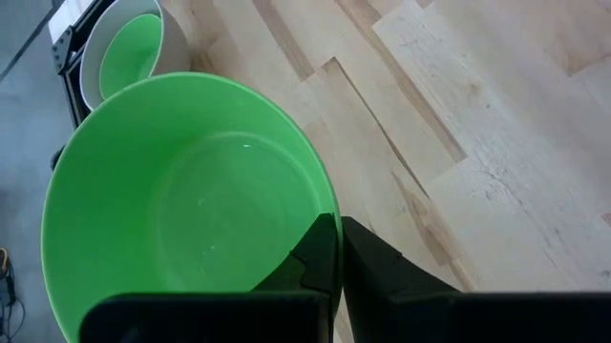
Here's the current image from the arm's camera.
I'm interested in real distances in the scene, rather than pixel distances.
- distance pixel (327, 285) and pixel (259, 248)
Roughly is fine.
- From pixel (327, 285) to pixel (259, 248) it is 9 cm.
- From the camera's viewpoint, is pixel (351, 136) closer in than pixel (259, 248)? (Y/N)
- N
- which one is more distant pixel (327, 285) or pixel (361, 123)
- Of pixel (327, 285) and pixel (361, 123), the one sitting further away is pixel (361, 123).
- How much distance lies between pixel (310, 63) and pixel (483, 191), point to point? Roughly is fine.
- The estimated distance from pixel (483, 191) to pixel (310, 63) is 21 cm.
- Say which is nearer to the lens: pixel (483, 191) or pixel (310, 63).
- When pixel (483, 191) and pixel (310, 63) are compared by distance to the camera, the closer is pixel (483, 191).
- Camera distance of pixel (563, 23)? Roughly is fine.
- The camera sees pixel (563, 23) at a depth of 23 cm.
